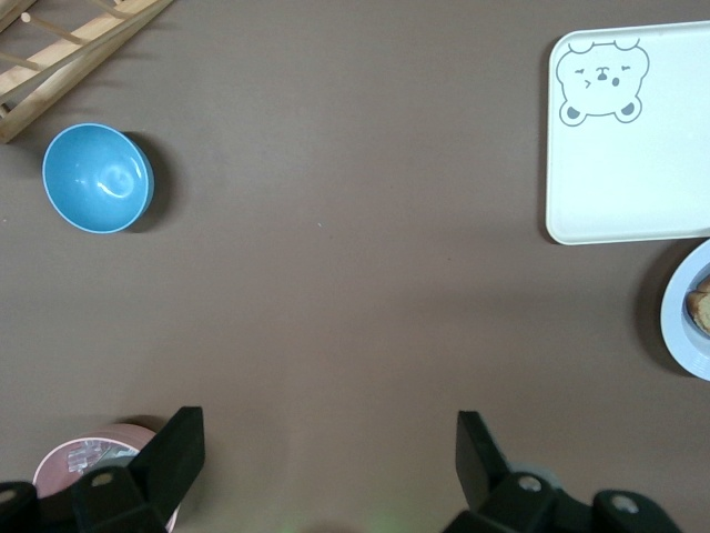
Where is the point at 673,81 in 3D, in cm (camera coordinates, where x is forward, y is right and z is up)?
(54.2, 40.1, 24.1)

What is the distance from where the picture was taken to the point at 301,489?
2.204 feet

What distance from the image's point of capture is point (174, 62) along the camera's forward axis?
21.88 inches

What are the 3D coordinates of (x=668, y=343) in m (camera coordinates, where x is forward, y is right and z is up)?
(0.577, 0.420, -0.098)

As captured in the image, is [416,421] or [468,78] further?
[416,421]

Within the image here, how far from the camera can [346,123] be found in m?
0.565

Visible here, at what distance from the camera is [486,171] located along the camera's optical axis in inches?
22.53

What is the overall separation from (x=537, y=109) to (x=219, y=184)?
0.433 meters

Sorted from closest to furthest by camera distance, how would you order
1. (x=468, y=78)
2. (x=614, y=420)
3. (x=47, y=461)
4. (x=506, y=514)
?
(x=506, y=514), (x=468, y=78), (x=47, y=461), (x=614, y=420)

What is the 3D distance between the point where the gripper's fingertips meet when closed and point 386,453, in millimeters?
539

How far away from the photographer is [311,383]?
25.07 inches

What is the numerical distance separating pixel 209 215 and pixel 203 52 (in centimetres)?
21.0

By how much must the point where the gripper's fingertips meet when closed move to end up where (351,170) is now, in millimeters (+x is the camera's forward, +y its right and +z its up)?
(412, 0, 197)

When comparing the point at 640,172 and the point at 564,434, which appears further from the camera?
the point at 564,434

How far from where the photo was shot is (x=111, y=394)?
2.131 ft

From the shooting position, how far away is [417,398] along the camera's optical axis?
25.07 inches

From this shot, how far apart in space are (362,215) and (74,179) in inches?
15.01

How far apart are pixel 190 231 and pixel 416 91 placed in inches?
14.15

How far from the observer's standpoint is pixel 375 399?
63.9 cm

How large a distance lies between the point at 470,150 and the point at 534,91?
107 millimetres

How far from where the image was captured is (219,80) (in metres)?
0.559

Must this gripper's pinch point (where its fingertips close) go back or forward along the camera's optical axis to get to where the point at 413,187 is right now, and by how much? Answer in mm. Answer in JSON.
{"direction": "forward", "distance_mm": 414}

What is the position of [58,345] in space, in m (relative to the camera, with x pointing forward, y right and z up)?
(0.637, -0.449, -0.111)

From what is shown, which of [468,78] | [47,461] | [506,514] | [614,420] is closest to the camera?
[506,514]

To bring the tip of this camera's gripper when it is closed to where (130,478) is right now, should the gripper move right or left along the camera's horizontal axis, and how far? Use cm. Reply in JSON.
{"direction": "left", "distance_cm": 4.8}

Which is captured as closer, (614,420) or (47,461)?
(47,461)

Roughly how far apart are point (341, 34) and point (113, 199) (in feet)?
1.220
